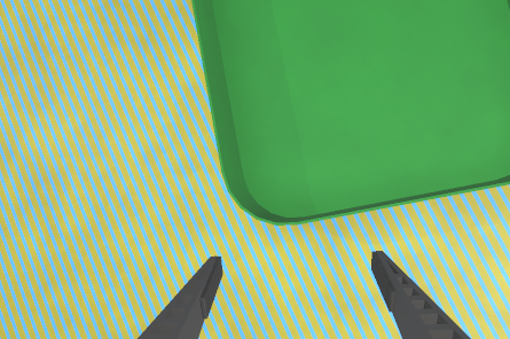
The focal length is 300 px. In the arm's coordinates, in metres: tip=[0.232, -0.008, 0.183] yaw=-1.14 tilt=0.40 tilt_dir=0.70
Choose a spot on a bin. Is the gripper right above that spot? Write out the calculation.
Bin: at (387, 84)
Going straight down, the gripper lands at: (311, 232)
Offset right in the picture ≈ 0.083 m
Offset up in the picture ≈ 0.147 m
Picture right, in the arm's axes = (cos(yaw), sin(yaw)) = (cos(-1.14), sin(-1.14)) = (0.418, -0.909)
Picture up, in the arm's axes = (-sin(yaw), cos(yaw)) = (0.909, 0.418)
Move = offset right · picture right + offset up · picture up = 0.083 · (0.418, -0.909) + 0.147 · (0.909, 0.418) = (0.168, -0.014) m
Goal = tip + move = (0.232, -0.008) + (0.168, -0.014) = (0.400, -0.022) m
Distance to move = √(0.168² + (-0.014)²) = 0.169 m
Lined up (within 0.02 m)? 0.169 ≥ 0.02, so no
